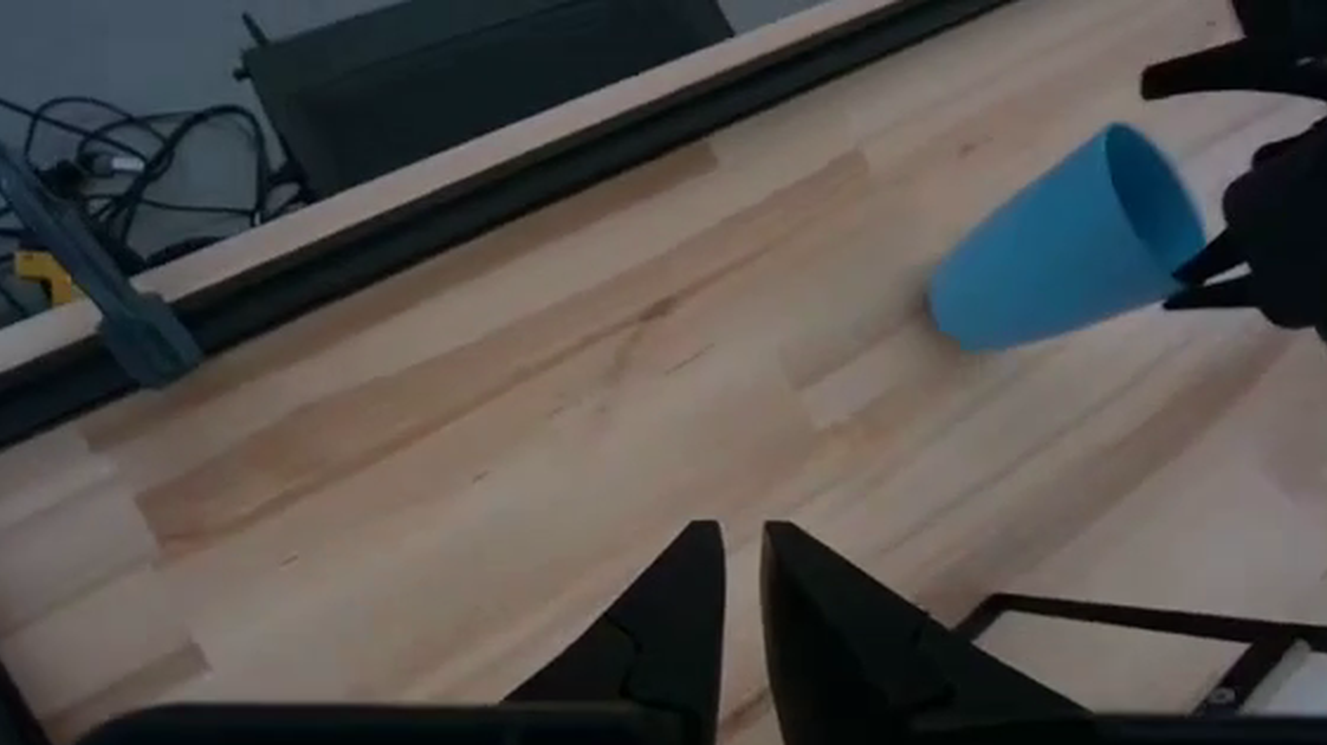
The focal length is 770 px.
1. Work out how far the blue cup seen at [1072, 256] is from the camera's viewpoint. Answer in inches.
About 12.5 in.
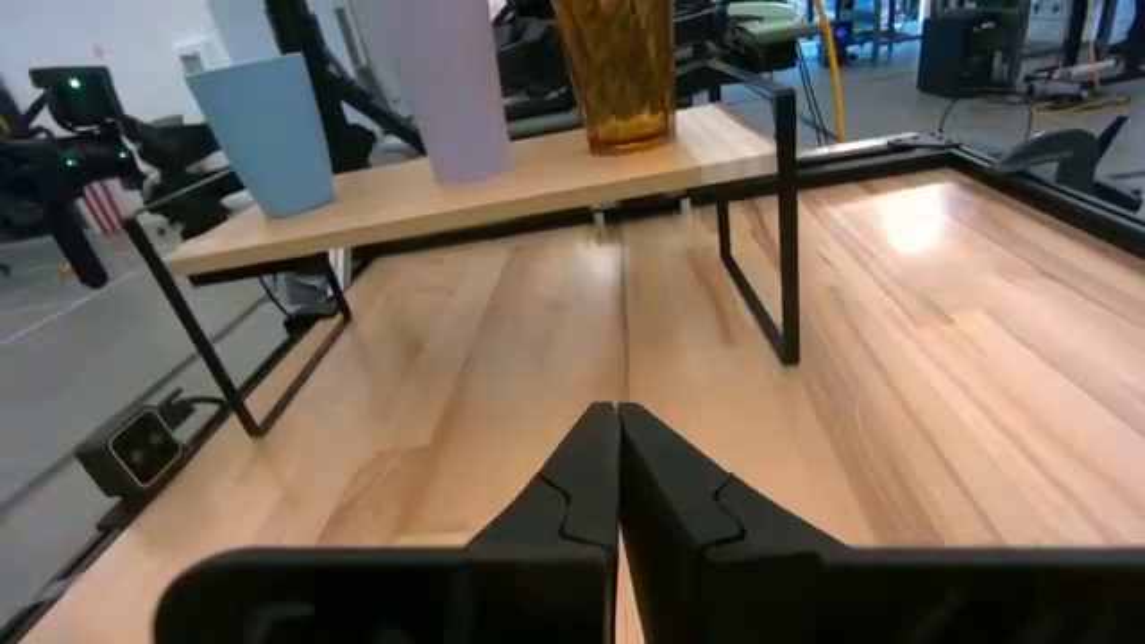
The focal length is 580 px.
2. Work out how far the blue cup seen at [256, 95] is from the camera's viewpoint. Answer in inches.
About 14.7 in.
